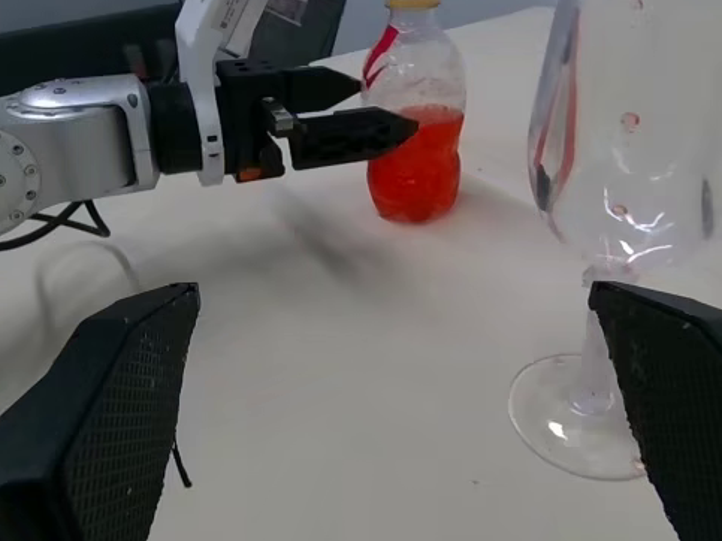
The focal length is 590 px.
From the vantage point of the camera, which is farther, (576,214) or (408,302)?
(408,302)

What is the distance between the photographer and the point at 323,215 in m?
0.429

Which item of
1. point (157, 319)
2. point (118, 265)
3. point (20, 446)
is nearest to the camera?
point (20, 446)

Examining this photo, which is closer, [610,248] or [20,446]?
[20,446]

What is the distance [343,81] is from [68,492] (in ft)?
1.069

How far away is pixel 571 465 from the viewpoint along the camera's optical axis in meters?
0.247

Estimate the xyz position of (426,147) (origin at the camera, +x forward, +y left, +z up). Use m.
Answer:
(0.367, -0.041, 0.077)

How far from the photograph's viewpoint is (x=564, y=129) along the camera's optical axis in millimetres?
177

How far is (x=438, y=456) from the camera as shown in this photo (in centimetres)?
25.7

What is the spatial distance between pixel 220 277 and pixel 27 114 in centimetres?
14.8

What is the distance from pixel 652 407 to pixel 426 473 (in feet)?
0.573

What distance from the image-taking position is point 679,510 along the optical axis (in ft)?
0.271

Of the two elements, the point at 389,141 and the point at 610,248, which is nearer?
the point at 610,248

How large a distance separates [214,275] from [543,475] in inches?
8.95

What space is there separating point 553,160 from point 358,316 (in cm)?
17.5

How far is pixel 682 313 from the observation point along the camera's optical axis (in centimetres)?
8.3

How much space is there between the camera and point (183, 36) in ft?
0.959

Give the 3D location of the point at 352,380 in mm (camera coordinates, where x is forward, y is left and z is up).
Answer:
(296, 5, -54)

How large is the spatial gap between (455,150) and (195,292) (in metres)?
0.309

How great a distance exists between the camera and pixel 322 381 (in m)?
0.297

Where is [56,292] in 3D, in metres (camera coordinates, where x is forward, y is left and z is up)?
(0.376, 0.199, -0.014)

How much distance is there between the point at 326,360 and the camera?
30.9 cm

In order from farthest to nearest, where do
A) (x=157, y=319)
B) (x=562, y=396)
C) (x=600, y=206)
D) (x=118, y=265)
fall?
(x=118, y=265) > (x=562, y=396) > (x=600, y=206) > (x=157, y=319)
